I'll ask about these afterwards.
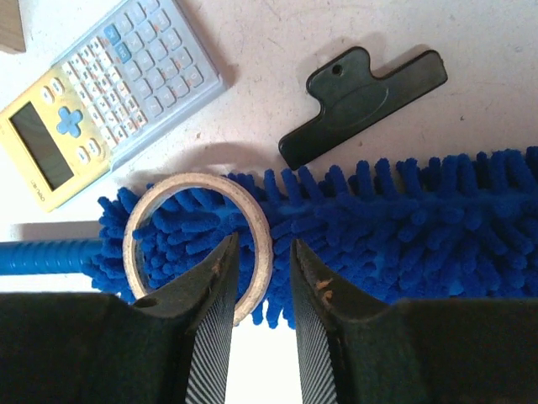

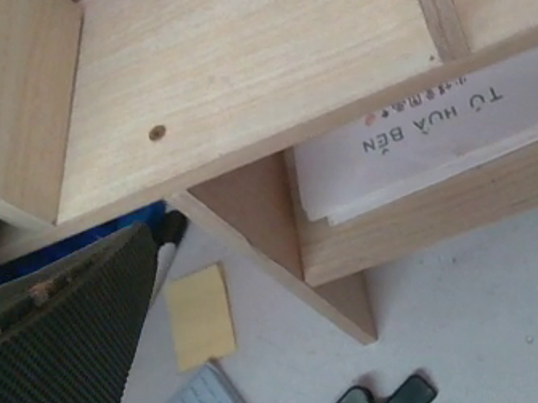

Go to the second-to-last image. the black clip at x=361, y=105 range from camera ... 18.7 cm
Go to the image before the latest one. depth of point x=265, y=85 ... 20.6 cm
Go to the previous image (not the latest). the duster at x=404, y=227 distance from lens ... 16.8 cm
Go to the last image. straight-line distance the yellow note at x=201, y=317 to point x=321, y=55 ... 32.4 cm
